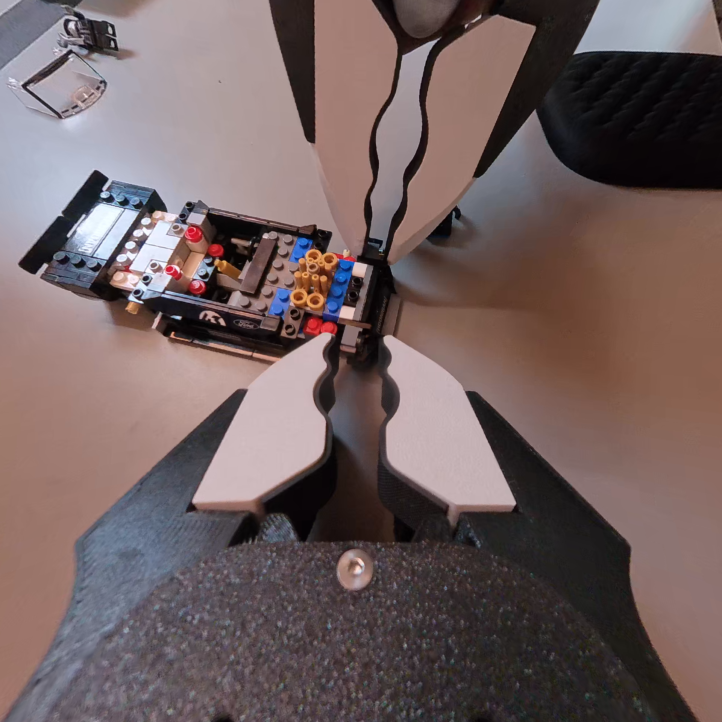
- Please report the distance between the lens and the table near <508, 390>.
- 15.6 centimeters
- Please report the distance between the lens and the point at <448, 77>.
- 9.8 centimeters
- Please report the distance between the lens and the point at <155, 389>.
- 15.0 centimeters
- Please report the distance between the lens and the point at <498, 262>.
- 18.5 centimeters
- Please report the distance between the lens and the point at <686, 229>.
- 19.9 centimeters
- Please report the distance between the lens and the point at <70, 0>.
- 26.9 centimeters
